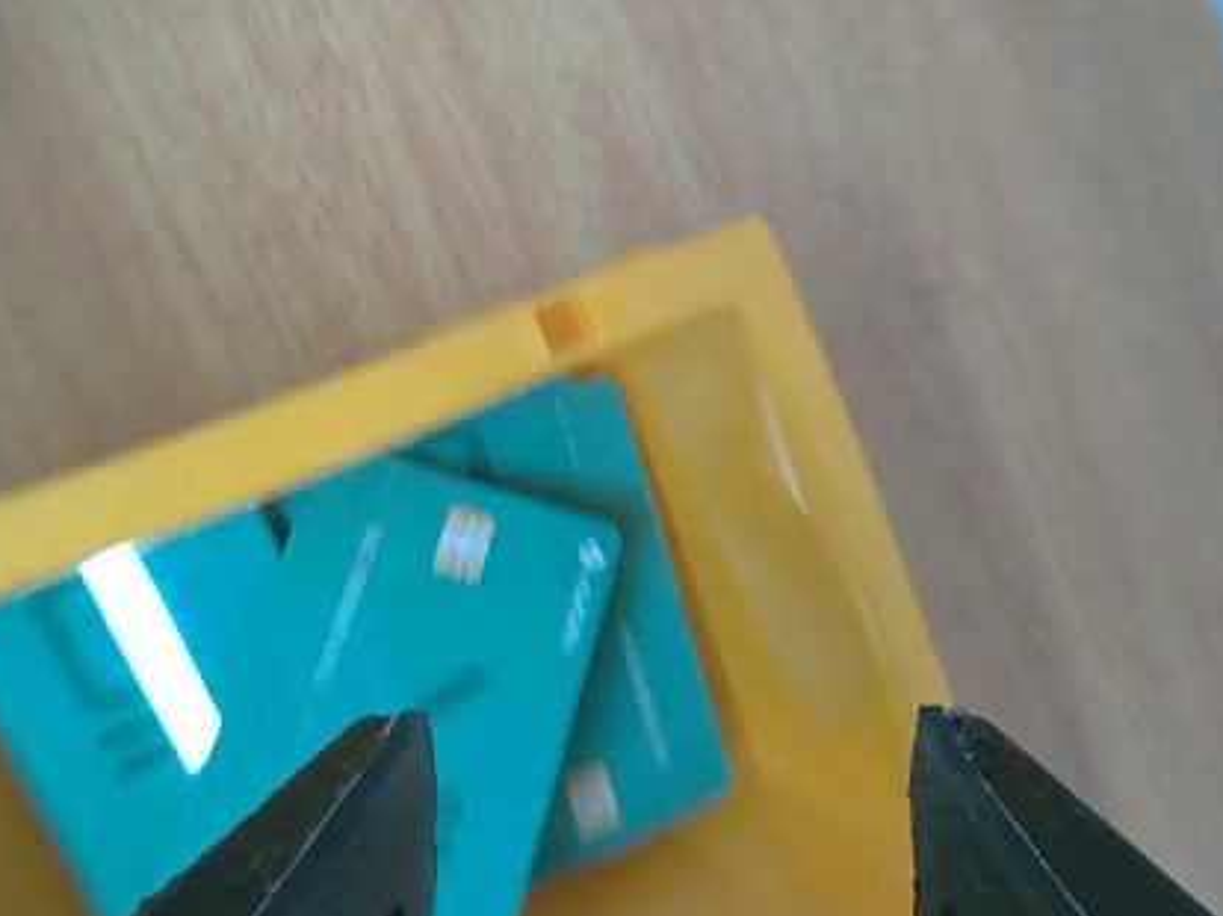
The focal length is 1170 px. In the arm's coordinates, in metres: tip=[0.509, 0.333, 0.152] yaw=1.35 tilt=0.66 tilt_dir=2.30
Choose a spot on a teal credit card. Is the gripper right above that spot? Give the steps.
Teal credit card: at (645, 769)
Spot straight below the gripper: (395, 599)
Offset right in the image ≈ 0.049 m
Offset up in the image ≈ -0.035 m
Image right, in the arm's axes = (cos(yaw), sin(yaw)) = (cos(1.35), sin(1.35)) = (0.219, 0.976)
Image up, in the arm's axes = (-sin(yaw), cos(yaw)) = (-0.976, 0.219)
Move = offset right * image right + offset up * image up = 0.049 * (0.219, 0.976) + (-0.035) * (-0.976, 0.219) = (0.045, 0.040) m
Goal = tip + move = (0.509, 0.333) + (0.045, 0.040) = (0.554, 0.373) m
Length of the move = sqrt(0.045^2 + 0.040^2) = 0.060 m
Lined up (within 0.02 m)? 0.060 >= 0.02, so no
